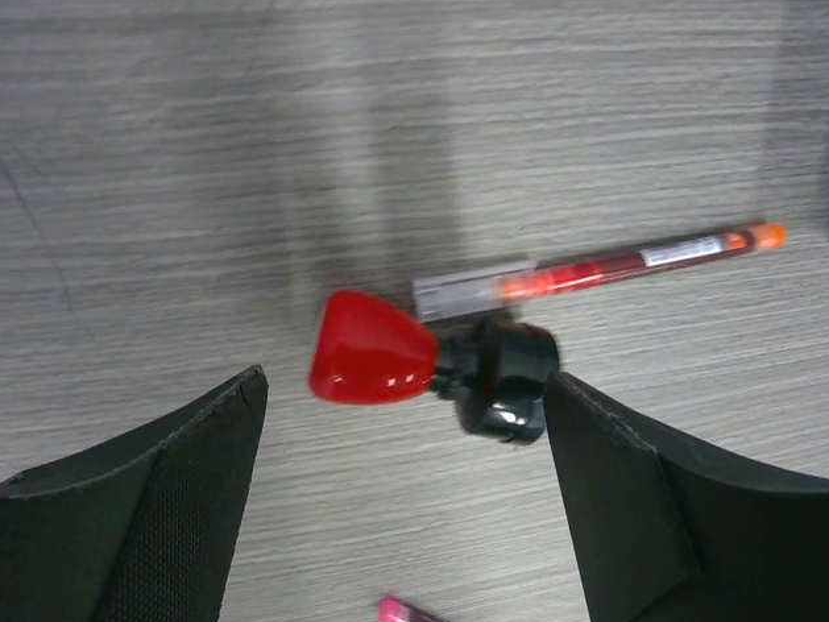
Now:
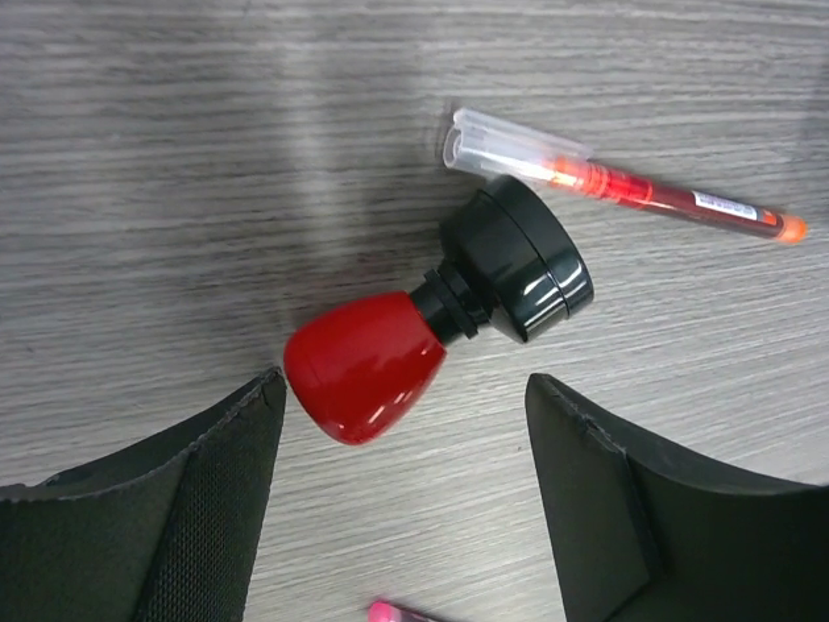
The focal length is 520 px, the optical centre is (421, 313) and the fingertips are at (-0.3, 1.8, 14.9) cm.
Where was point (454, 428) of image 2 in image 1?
[447, 423]
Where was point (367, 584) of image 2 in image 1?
[376, 578]
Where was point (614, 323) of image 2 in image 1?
[597, 326]
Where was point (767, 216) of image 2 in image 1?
[734, 241]
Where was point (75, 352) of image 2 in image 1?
[123, 338]
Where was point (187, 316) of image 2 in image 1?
[209, 311]
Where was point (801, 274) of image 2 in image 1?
[797, 280]
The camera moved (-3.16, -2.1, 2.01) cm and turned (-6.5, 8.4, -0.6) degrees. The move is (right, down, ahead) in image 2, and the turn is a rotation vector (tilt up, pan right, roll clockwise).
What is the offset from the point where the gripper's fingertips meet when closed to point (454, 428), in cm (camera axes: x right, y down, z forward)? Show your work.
Match in image 1: (447, 423)
Lens distortion: small
Corrected for the turn = (447, 423) rotated by (6.5, -8.4, 0.6) degrees = (370, 363)
Parallax in x = 370 - 454 = -84 px
Pixels from centre = 370 - 421 = -51 px
Depth = (focal length * move right - pixels from centre * move ahead) / parallax = (520 * (-3.16) - (-51) * 2.01) / (-84) = (-1643.2 - (-102.51)) / (-84) = -1540.69 / (-84) = 18.3 cm
Right of the camera = (x - centre x) * depth / focal length = (454 - 421) * 18.3 / 520 = 1.2 cm
Down from the camera = (y - centre y) * depth / focal length = (428 - 313) * 18.3 / 520 = 4.0 cm
Offset = (right, down, depth) - fingertips = (1.2, 4.0, 18.3) - (-0.3, 1.8, 14.9) = (1.5, 2.2, 3.4) cm
Would closing now pinch that exact spot? no
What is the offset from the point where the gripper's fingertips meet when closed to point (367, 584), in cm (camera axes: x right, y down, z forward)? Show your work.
Match in image 1: (376, 578)
Lens distortion: small
Corrected for the turn = (376, 578) rotated by (6.5, -8.4, 0.6) degrees = (299, 512)
Parallax in y = 512 - 584 = -72 px
Pixels from centre = 512 - 313 = 199 px
Depth = (focal length * move down - pixels from centre * move ahead) / parallax = (520 * (-2.1) - 199 * 2.01) / (-72) = (-1092 - 399.99) / (-72) = -1491.99 / (-72) = 20.7 cm
Right of the camera = (x - centre x) * depth / focal length = (367 - 421) * 20.7 / 520 = -2.1 cm
Down from the camera = (y - centre y) * depth / focal length = (584 - 313) * 20.7 / 520 = 10.8 cm
Offset = (right, down, depth) - fingertips = (-2.1, 10.8, 20.7) - (-0.3, 1.8, 14.9) = (-1.8, 9.0, 5.8) cm
Would closing now pinch that exact spot? no
